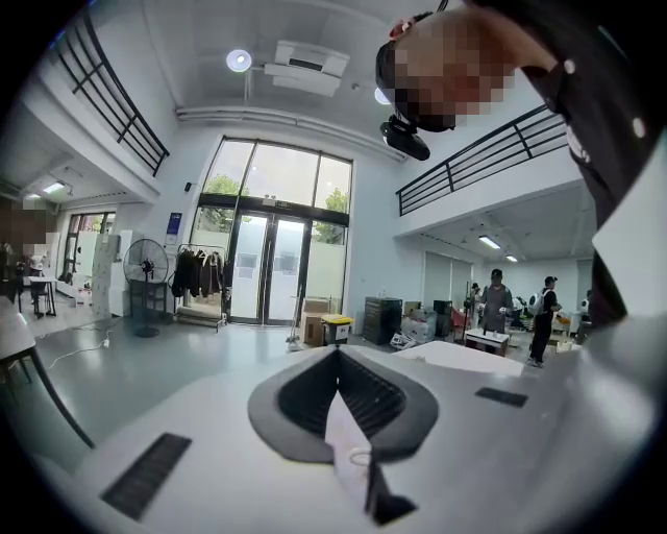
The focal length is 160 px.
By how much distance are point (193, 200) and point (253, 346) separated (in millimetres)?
3110

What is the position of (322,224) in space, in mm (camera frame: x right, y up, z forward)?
(-246, 971, 3501)

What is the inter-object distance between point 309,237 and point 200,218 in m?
2.463

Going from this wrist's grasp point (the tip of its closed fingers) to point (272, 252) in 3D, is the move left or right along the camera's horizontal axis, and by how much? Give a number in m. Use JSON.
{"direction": "left", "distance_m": 1.282}

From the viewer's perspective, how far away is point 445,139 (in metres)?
2.418

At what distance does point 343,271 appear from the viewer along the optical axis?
11.796ft

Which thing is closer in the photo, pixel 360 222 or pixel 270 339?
pixel 270 339

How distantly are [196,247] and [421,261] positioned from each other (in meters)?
5.409

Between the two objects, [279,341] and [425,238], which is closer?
[279,341]

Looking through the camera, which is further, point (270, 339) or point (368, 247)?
point (368, 247)

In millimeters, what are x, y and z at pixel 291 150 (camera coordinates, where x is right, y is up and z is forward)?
(-1062, 2952, 3372)

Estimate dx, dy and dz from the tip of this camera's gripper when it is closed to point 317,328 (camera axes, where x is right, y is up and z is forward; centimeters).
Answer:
(-27.8, -97.3, 243.9)

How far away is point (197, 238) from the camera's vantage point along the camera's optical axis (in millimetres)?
2711

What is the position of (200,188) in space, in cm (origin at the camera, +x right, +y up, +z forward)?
(-288.2, 172.2, 259.9)

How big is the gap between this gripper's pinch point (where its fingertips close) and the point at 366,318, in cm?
306.6

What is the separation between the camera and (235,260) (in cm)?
293.3

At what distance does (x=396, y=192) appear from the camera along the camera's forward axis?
12.536 feet

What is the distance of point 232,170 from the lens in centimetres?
293.6

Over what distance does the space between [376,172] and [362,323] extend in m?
3.845

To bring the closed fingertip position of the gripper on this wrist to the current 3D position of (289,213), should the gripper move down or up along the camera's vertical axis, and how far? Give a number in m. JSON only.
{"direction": "up", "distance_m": 1.226}

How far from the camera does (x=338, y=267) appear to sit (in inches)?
140.30

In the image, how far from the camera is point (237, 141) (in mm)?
2957

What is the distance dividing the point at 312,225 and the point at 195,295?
2686 millimetres

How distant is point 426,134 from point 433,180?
1472 millimetres

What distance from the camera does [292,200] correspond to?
3306 mm
